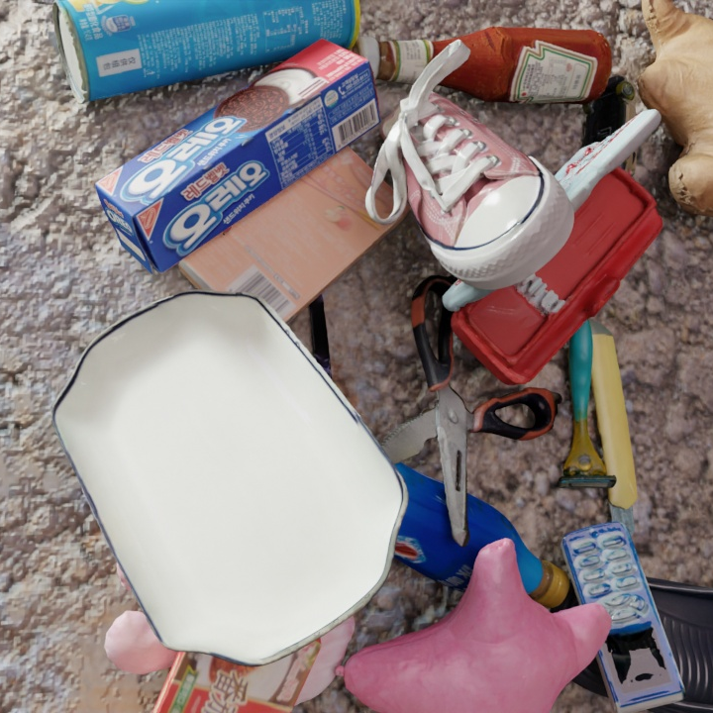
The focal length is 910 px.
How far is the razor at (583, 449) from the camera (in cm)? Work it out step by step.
Edge pixels: (586, 321), (585, 488)
Physical size across the view ≈ 12.7 cm
Apparent size = sqrt((586 - 585)^2 + (488 - 321)^2) = 167 px
Depth = focal length * physical size / apparent size = 910 * 12.7 / 167 = 69.2 cm
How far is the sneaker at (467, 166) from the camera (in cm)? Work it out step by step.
Edge pixels: (416, 78), (544, 266)
Physical size across the view ≈ 15.1 cm
Apparent size = sqrt((544 - 416)^2 + (266 - 78)^2) = 227 px
Depth = focal length * physical size / apparent size = 910 * 15.1 / 227 = 60.5 cm
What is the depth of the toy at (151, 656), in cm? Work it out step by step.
Edge pixels: (103, 646), (344, 656)
Physical size across the view ≈ 15.5 cm
Apparent size = sqrt((344 - 103)^2 + (656 - 646)^2) = 241 px
Depth = focal length * physical size / apparent size = 910 * 15.5 / 241 = 58.5 cm
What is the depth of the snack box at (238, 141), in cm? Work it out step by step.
Edge pixels: (116, 236), (369, 67)
Physical size across the view ≈ 21.2 cm
Apparent size = sqrt((369 - 116)^2 + (236 - 67)^2) = 304 px
Depth = focal length * physical size / apparent size = 910 * 21.2 / 304 = 63.5 cm
